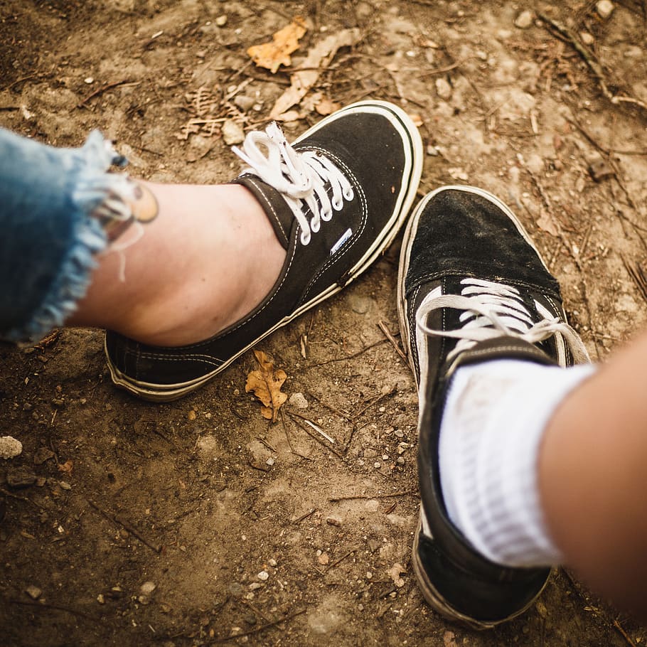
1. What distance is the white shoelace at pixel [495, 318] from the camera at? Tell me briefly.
Looks like 38.9 centimeters.
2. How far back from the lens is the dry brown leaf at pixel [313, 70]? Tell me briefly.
Around 52.0 centimeters.
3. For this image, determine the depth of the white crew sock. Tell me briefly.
Estimated at 31.4 centimeters.
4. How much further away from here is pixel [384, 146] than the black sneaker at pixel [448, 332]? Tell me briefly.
It's 8.3 centimeters farther away.
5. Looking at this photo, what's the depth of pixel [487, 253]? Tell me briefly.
Maybe 46.1 centimeters.
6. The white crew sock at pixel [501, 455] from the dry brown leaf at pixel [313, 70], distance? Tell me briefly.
Just about 33.8 centimeters.
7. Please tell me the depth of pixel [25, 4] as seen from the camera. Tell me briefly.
It's about 52.1 centimeters away.
